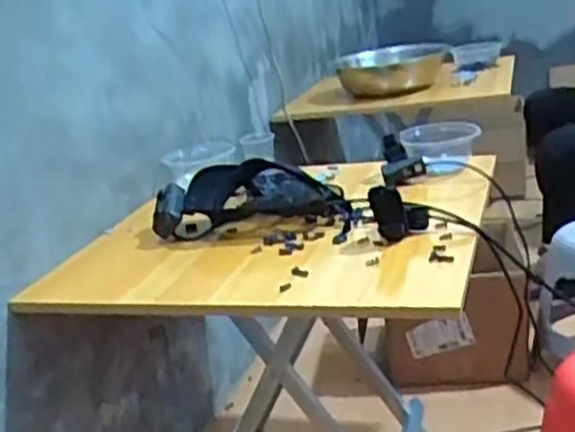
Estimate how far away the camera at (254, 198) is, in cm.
111.8
